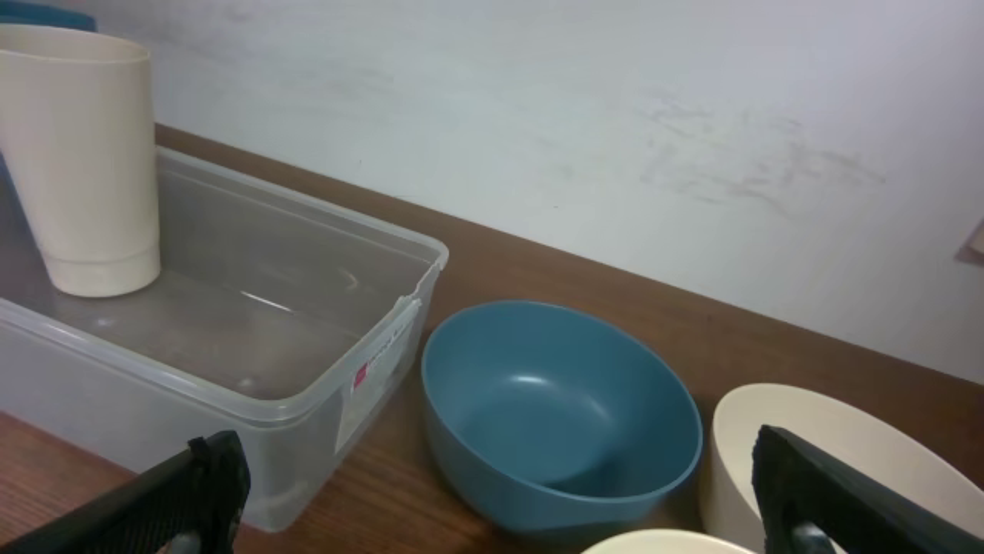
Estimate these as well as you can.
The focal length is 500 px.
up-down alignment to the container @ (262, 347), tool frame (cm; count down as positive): 12.6
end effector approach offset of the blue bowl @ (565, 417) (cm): 21.4
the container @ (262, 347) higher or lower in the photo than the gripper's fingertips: higher
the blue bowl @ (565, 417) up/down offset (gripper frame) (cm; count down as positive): 17.2
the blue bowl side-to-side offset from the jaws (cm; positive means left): -5.4
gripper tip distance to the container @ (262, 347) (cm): 31.3
